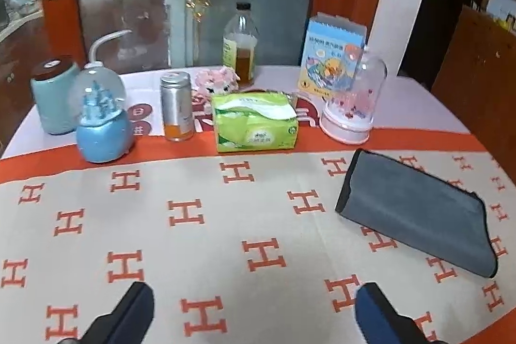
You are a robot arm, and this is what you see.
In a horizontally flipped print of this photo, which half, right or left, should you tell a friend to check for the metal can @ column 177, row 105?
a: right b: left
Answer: a
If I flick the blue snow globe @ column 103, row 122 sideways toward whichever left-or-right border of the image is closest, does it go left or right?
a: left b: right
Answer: a
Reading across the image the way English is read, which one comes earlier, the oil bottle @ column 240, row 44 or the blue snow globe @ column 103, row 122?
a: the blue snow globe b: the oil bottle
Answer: a
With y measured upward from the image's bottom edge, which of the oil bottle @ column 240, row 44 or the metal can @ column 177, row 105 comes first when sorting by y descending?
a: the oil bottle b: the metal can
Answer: a
